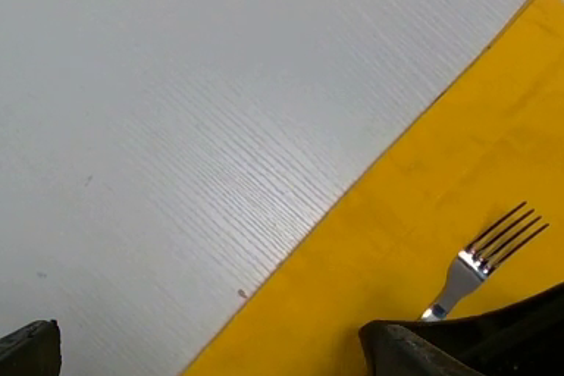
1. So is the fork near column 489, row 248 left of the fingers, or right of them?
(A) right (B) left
A
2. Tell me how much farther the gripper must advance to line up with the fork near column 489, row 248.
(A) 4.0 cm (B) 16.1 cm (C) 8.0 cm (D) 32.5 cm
B
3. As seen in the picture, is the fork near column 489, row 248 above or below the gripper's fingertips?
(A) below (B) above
B
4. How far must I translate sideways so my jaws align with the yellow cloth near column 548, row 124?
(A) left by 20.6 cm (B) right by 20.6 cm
B
